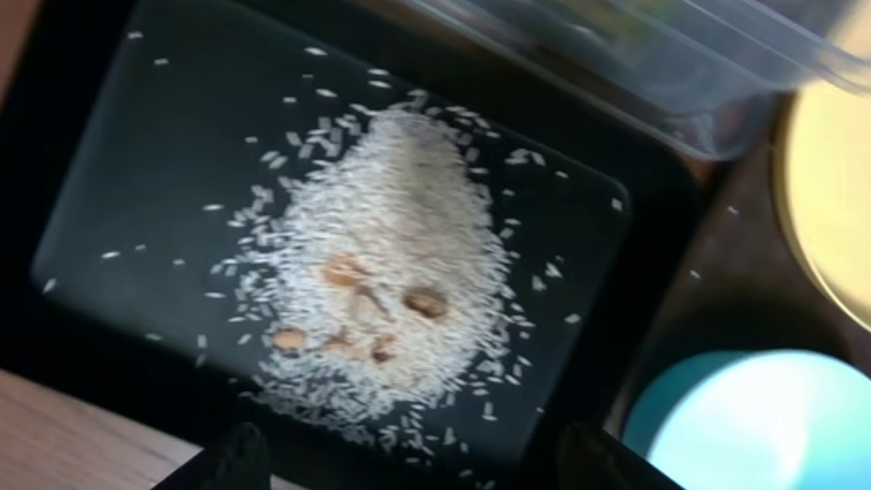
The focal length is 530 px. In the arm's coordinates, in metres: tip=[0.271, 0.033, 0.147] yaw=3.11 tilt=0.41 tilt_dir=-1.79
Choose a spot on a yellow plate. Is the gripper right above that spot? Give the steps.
Yellow plate: pixel (849, 149)
Spot straight below the gripper: (380, 318)
Error right in the image ≈ 0.228 m
Error up in the image ≈ 0.084 m
Image right, in the arm's axes = (cos(yaw), sin(yaw)) = (cos(3.11), sin(3.11)) = (-1.000, 0.032)
Image up, in the arm's axes = (-sin(yaw), cos(yaw)) = (-0.032, -1.000)
Move = error right × image right + error up × image up = 0.228 × (-1.000, 0.032) + 0.084 × (-0.032, -1.000) = (-0.231, -0.077) m
New position = tip + move = (0.271, 0.033) + (-0.231, -0.077) = (0.040, -0.044) m
Length of the move = √((-0.231)² + (-0.077)²) = 0.243 m
Lined up (within 0.02 m)? 0.243 ≥ 0.02, so no
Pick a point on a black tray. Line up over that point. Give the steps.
Black tray: pixel (41, 338)
Spot straight below the gripper: (380, 318)
Error right in the image ≈ -0.152 m
Error up in the image ≈ -0.010 m
Image right, in the arm's axes = (cos(yaw), sin(yaw)) = (cos(3.11), sin(3.11)) = (-1.000, 0.032)
Image up, in the arm's axes = (-sin(yaw), cos(yaw)) = (-0.032, -1.000)
Move = error right × image right + error up × image up = -0.152 × (-1.000, 0.032) + (-0.010) × (-0.032, -1.000) = (0.152, 0.005) m
New position = tip + move = (0.271, 0.033) + (0.152, 0.005) = (0.423, 0.038) m
Length of the move = √(0.152² + 0.005²) = 0.152 m
Lined up before moving (within 0.02 m)? 0.152 ≥ 0.02, so no
